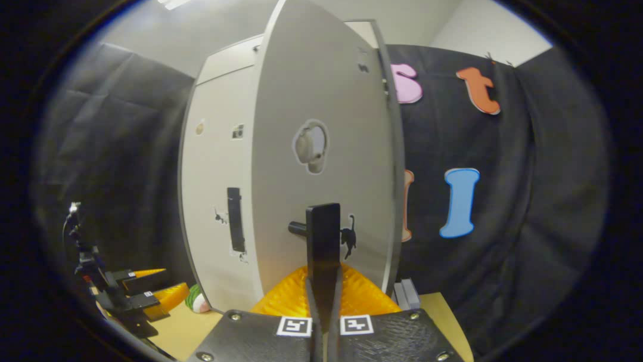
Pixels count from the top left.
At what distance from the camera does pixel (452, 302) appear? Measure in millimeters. 631 mm
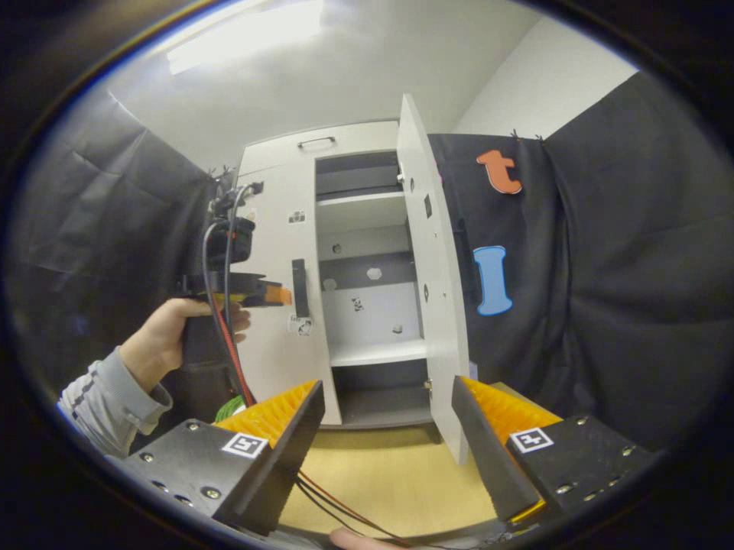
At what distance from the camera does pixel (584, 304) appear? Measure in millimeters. 738 mm
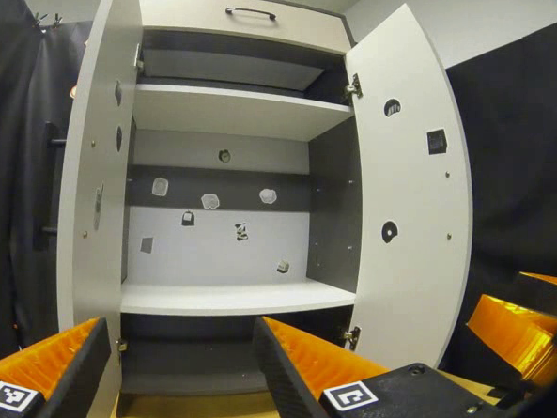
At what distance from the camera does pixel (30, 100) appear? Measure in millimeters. 685 mm
